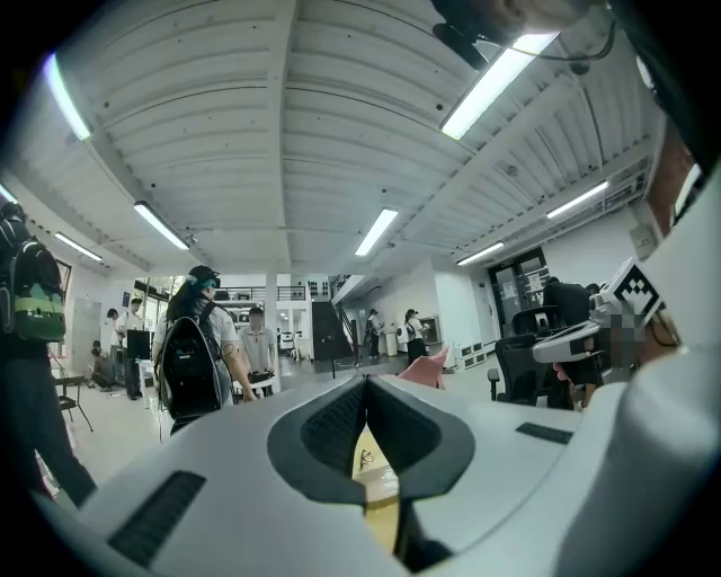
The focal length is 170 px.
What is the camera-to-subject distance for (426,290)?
4113 mm

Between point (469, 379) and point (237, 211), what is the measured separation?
15.803ft

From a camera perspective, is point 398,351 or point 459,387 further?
point 398,351

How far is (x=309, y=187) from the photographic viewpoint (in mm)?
1869

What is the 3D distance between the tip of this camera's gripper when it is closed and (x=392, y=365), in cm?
435.6

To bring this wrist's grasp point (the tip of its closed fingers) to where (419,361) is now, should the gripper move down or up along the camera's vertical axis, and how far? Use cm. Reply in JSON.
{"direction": "down", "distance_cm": 66.8}

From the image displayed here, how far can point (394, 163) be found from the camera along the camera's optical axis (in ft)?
5.351

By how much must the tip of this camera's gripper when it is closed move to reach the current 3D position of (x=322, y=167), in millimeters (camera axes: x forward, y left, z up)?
(1497, 451, 1410)

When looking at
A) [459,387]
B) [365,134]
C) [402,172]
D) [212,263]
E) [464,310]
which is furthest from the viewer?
[464,310]

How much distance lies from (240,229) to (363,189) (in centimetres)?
188.1

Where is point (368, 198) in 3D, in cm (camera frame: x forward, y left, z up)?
(218.0, -8.1, 126.7)

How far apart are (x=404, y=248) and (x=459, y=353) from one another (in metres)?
2.664

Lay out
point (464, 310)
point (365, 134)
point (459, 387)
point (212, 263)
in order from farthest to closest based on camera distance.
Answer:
point (464, 310) → point (212, 263) → point (459, 387) → point (365, 134)

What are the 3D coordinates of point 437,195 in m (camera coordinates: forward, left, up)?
(2.092, -1.042, 1.332)

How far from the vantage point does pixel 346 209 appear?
235.6cm

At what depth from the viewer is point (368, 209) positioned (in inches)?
94.25

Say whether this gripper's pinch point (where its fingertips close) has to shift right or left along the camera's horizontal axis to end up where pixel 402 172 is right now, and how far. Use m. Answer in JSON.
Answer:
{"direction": "right", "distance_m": 0.462}

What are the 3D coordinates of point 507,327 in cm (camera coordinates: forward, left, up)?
(181.2, -188.8, -48.2)

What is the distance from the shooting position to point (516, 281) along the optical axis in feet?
12.921

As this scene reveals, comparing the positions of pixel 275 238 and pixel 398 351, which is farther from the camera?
pixel 398 351

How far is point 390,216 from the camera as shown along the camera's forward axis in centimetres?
195.9

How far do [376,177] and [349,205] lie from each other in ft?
1.971

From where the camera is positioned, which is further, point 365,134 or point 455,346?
point 455,346

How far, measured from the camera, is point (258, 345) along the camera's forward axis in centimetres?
193.9

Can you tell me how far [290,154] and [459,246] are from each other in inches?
153.91

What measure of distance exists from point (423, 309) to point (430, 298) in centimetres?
38.5

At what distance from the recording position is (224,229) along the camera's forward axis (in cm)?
199.9
